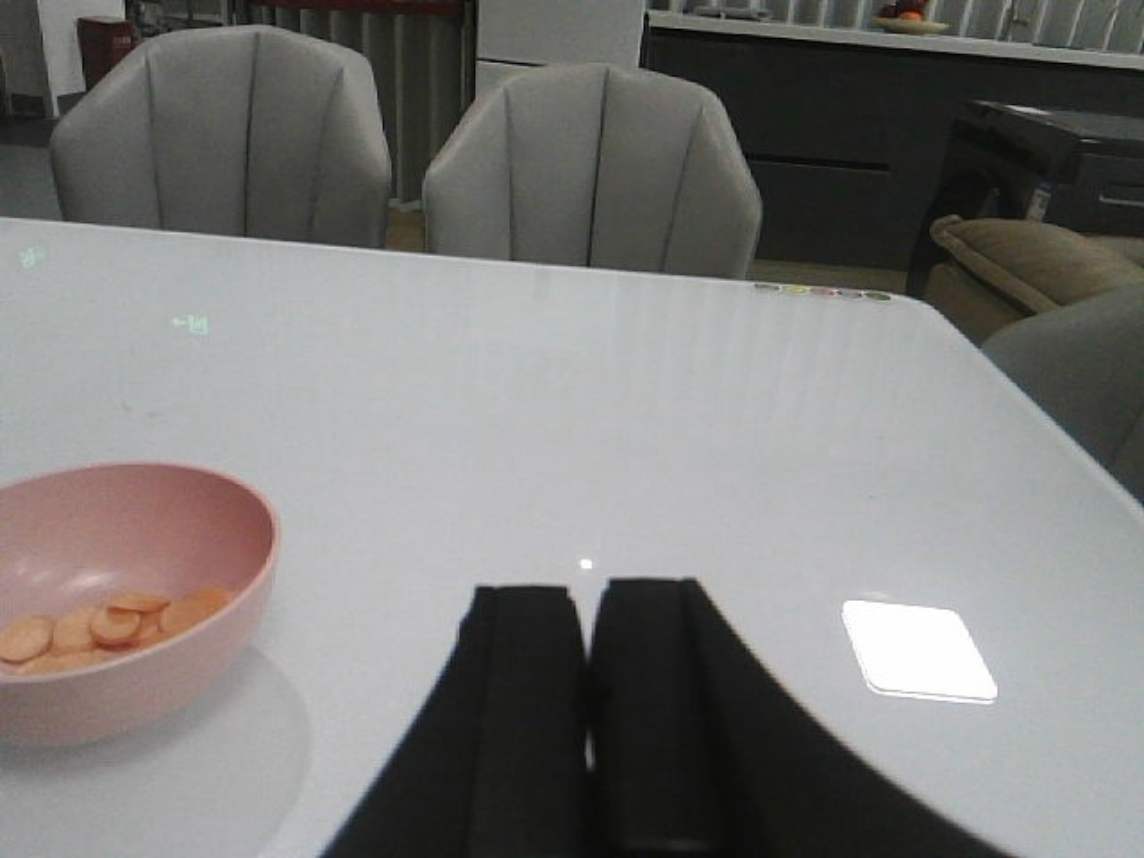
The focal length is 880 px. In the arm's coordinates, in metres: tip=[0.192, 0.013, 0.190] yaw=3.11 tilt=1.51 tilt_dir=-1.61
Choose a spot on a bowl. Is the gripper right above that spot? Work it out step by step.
Bowl: pixel (90, 535)
Where the gripper would land: (589, 649)
Gap right in the image ~ -0.202 m
Gap up in the image ~ 0.227 m
Image right, in the arm's axes = (cos(yaw), sin(yaw)) = (cos(3.11), sin(3.11)) = (-1.000, 0.032)
Image up, in the arm's axes = (-sin(yaw), cos(yaw)) = (-0.032, -1.000)
Move = gap right * image right + gap up * image up = -0.202 * (-1.000, 0.032) + 0.227 * (-0.032, -1.000) = (0.195, -0.233) m
Goal = tip + move = (0.192, 0.013) + (0.195, -0.233) = (0.387, -0.220) m
Distance to move = sqrt(0.195**2 + (-0.233)**2) = 0.304 m
Lined up (within 0.02 m)? 0.304 >= 0.02, so no
